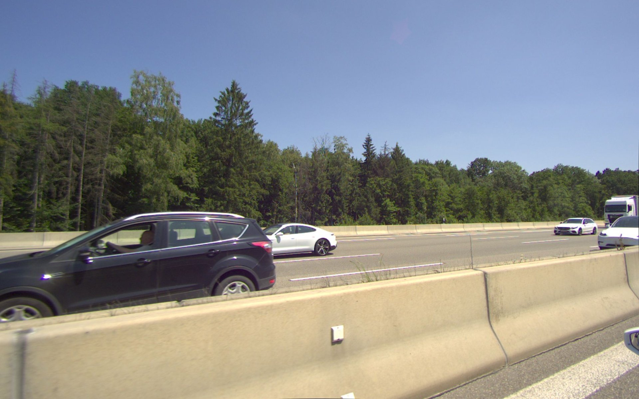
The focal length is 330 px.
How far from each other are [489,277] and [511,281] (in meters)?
0.34

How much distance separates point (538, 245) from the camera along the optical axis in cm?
1614

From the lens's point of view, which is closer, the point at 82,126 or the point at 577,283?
the point at 577,283

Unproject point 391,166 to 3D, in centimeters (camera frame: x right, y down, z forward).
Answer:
(1448, -707, 6800)

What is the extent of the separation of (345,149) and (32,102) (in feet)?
158

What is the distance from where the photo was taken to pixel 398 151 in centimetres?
7040

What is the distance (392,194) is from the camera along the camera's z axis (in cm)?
6809

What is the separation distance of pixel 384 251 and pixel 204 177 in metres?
49.4

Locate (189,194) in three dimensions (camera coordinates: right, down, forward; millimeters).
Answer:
(-18441, -982, 45695)

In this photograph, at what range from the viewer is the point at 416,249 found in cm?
1475

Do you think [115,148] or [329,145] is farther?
[329,145]

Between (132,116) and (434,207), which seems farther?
(434,207)

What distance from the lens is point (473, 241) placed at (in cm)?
1856

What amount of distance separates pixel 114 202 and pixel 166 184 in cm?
1227

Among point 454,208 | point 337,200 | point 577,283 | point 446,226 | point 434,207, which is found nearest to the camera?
point 577,283

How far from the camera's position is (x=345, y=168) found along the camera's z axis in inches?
2780

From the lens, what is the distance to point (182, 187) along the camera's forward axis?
46.4 m

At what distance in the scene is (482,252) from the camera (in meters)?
13.3

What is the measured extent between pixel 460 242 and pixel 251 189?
38479 mm

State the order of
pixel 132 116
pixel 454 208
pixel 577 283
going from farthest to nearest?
pixel 454 208 > pixel 132 116 > pixel 577 283

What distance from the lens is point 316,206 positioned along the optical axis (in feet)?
190

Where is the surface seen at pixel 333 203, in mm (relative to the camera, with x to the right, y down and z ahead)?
(2208, 237, 62320)

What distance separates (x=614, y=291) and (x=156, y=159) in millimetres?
42456
